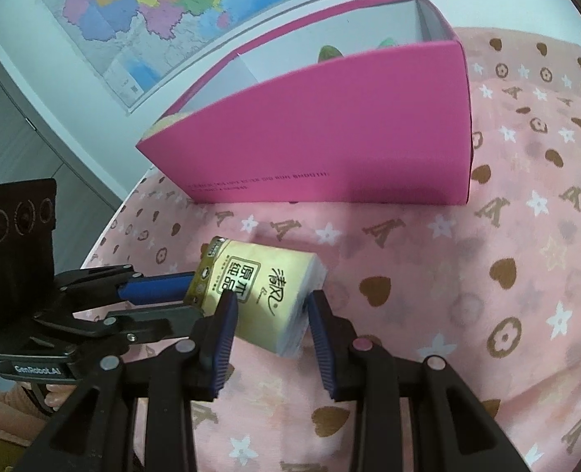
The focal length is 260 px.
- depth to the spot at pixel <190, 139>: 7.1 in
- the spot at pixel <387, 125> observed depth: 4.5 in
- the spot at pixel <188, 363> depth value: 2.7 in
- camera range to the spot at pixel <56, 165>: 34.9 in
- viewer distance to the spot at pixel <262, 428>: 4.4 in
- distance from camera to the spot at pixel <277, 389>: 4.9 in
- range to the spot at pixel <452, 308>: 4.3 in
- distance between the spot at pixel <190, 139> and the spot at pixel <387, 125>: 5.7 in
